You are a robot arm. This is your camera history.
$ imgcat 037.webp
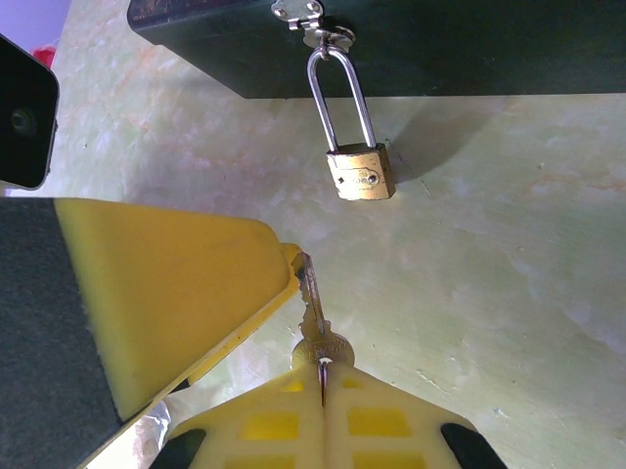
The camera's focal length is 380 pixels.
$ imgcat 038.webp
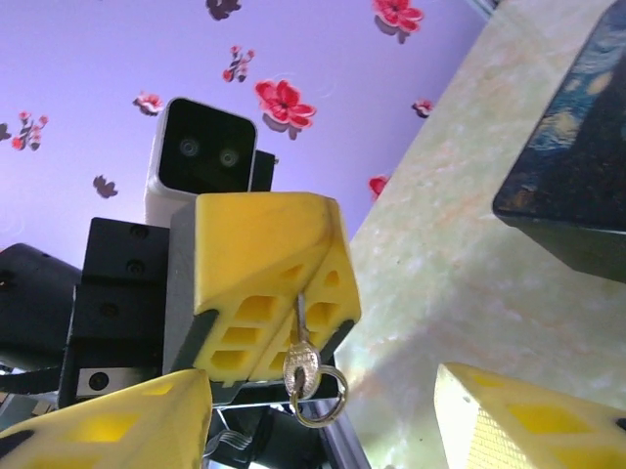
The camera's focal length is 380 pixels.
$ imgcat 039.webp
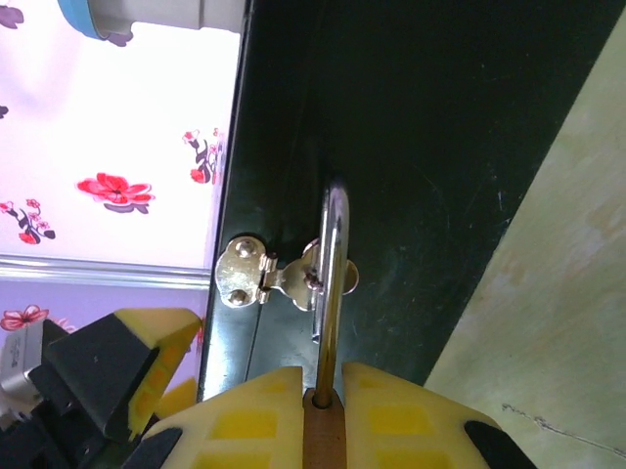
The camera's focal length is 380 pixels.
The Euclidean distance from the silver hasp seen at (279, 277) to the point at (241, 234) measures 0.6 in.
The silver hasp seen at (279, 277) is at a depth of 4.1 in.
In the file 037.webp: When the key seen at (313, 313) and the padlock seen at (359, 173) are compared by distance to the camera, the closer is the key.
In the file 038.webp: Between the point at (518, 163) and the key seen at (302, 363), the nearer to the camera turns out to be the key seen at (302, 363).
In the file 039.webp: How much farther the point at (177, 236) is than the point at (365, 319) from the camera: 24.4 in.
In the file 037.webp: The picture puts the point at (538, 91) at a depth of 6.3 in.
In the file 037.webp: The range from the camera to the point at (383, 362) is 7.1 in.
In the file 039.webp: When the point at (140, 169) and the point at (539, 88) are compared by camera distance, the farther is the point at (140, 169).
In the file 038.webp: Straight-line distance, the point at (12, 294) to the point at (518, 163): 12.2 in.
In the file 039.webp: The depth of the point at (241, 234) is 3.9 in.
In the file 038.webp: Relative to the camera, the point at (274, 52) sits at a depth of 26.7 in.
